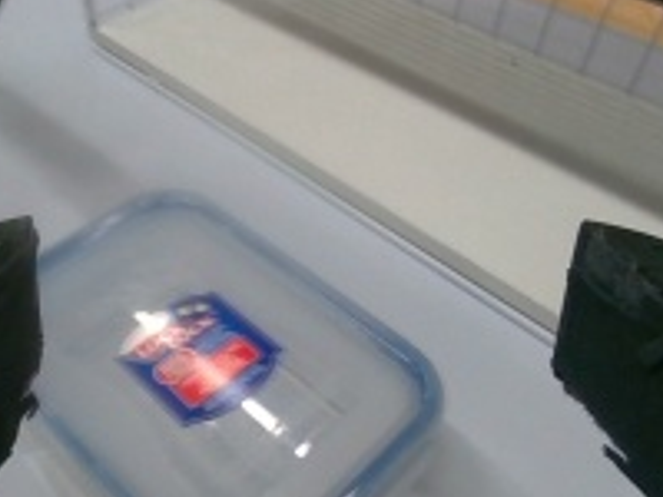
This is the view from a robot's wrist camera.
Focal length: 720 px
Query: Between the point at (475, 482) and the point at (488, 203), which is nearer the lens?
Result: the point at (475, 482)
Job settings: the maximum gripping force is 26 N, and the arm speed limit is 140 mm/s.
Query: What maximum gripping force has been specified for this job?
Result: The specified maximum gripping force is 26 N.
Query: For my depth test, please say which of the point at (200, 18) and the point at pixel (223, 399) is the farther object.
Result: the point at (200, 18)
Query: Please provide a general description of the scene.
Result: A clear, rectangular plastic container with rounded corners and a blue and red label rests on a pale surface. Behind it is an off-white flat base or shelf bordered by wire mesh. Dark gripper fingers are visible at the left and right edges of the slightly blurred image.
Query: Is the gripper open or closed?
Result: The gripper is open.
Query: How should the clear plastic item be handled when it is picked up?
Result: Grip the sides gently and keep it level.
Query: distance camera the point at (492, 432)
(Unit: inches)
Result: about 10.0 inches
